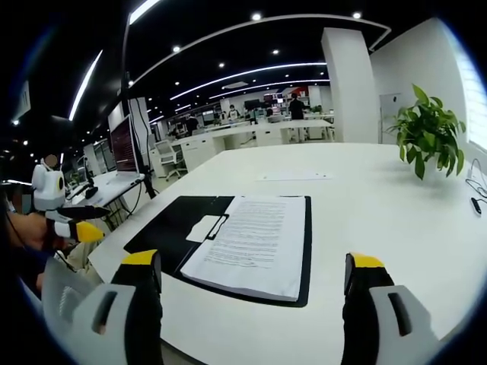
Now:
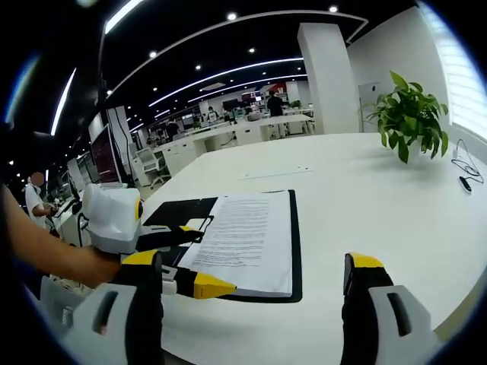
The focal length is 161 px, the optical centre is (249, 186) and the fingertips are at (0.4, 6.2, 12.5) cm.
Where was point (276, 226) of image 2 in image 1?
[290, 231]
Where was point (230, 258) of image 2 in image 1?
[241, 258]
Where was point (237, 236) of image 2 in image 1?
[250, 237]
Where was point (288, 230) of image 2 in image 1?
[301, 235]
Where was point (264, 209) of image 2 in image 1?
[280, 213]
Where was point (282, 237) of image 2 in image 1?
[295, 242]
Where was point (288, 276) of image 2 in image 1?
[297, 281]
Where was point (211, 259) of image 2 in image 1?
[222, 257]
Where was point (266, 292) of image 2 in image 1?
[274, 295]
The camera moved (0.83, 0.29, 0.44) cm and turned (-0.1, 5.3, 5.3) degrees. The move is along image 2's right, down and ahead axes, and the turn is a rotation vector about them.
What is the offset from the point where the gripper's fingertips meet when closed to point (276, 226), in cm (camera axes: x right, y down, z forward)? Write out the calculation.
Same point in image 1: (290, 231)
Lens distortion: small
Corrected for the turn = (290, 231) rotated by (0.1, -5.3, -5.3) degrees = (278, 227)
Shift in x = 278 - 276 = 2 px, too small to triangulate
Depth ≈ 31.9 cm
Right of the camera ≈ 5.5 cm
Down from the camera ≈ 8.3 cm
From the fingertips = (right, down, depth) - fingertips = (5.5, 8.3, 31.9) - (0.4, 6.2, 12.5) = (5.1, 2.1, 19.4) cm
Between the fingers? no
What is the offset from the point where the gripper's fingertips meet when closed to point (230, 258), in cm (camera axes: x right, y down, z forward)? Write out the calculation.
Same point in image 1: (241, 258)
Lens distortion: small
Corrected for the turn = (241, 258) rotated by (0.1, -5.3, -5.3) degrees = (233, 259)
Shift in x = 233 - 230 = 3 px, too small to triangulate
Depth ≈ 26.9 cm
Right of the camera ≈ -3.5 cm
Down from the camera ≈ 13.0 cm
From the fingertips = (right, down, depth) - fingertips = (-3.5, 13.0, 26.9) - (0.4, 6.2, 12.5) = (-3.9, 6.8, 14.4) cm
Between the fingers? no
